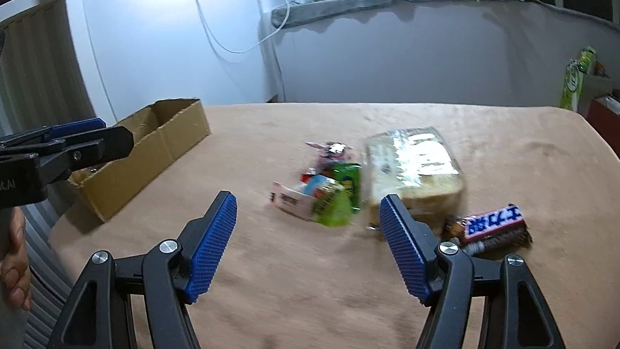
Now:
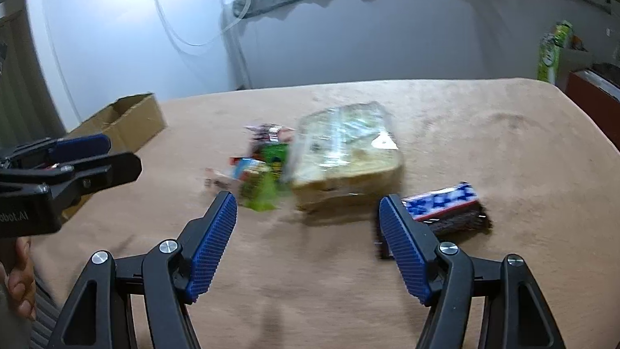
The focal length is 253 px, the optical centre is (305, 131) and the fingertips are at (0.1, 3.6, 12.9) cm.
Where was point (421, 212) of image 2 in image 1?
[480, 230]
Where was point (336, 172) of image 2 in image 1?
[411, 193]
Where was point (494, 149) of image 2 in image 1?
[531, 175]
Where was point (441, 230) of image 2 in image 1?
[495, 244]
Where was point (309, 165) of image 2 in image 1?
[384, 185]
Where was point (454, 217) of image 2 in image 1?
[506, 234]
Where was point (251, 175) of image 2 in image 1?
[325, 192]
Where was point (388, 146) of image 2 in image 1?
[452, 171]
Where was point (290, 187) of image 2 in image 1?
[367, 206]
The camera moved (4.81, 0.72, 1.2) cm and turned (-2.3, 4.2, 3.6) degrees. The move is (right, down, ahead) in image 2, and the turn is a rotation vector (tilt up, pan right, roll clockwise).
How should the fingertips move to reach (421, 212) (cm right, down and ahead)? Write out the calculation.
Same point in image 1: (480, 230)
Lens distortion: too large to triangulate
Depth by eye ≈ 13.7 cm
Right of the camera ≈ 7.1 cm
Down from the camera ≈ 5.0 cm
From the fingertips = (right, down, depth) - fingertips = (7.1, 5.0, 13.7) - (0.1, 3.6, 12.9) = (7.0, 1.4, 0.8) cm
Between the fingers? no
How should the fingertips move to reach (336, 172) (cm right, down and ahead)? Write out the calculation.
Same point in image 1: (411, 193)
Lens distortion: too large to triangulate
Depth by eye ≈ 17.2 cm
Right of the camera = (x - centre x) * depth / focal length = (336 - 305) * 17.2 / 253 = 2.1 cm
Down from the camera = (y - centre y) * depth / focal length = (172 - 131) * 17.2 / 253 = 2.8 cm
From the fingertips = (right, down, depth) - fingertips = (2.1, 2.8, 17.2) - (0.1, 3.6, 12.9) = (2.0, -0.8, 4.3) cm
Between the fingers? no
